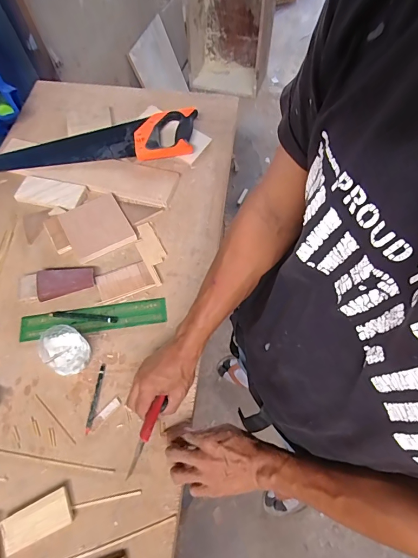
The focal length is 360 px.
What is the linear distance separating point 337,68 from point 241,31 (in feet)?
6.858

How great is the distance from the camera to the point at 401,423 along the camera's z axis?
256 millimetres

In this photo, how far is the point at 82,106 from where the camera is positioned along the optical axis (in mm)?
859

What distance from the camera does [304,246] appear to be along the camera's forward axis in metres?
0.307

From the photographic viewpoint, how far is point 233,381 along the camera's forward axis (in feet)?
4.407

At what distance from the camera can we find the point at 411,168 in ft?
0.666

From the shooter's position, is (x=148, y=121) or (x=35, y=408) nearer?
(x=35, y=408)

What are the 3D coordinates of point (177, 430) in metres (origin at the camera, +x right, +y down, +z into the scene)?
(-0.048, 0.227, 0.542)

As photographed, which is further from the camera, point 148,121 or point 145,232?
point 148,121

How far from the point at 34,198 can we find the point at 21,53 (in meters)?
0.617

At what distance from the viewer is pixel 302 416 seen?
38.5cm

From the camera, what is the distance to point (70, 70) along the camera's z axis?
4.256 ft

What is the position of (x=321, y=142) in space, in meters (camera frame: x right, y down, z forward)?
(0.088, -0.107, 0.282)

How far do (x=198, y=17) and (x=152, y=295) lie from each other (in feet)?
6.318

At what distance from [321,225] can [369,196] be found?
1.89 inches

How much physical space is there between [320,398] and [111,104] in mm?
830

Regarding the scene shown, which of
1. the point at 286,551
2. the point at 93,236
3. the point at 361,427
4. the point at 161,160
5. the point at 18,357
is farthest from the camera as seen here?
the point at 286,551

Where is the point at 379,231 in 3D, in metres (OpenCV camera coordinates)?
(0.110, -0.030, 0.232)

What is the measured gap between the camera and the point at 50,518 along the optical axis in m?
0.489

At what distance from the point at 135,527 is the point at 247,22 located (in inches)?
88.29

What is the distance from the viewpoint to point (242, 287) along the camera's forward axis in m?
0.477

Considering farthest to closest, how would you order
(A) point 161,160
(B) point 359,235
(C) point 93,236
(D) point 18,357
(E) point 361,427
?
(A) point 161,160 > (C) point 93,236 > (D) point 18,357 > (E) point 361,427 > (B) point 359,235

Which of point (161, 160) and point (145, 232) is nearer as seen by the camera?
point (145, 232)
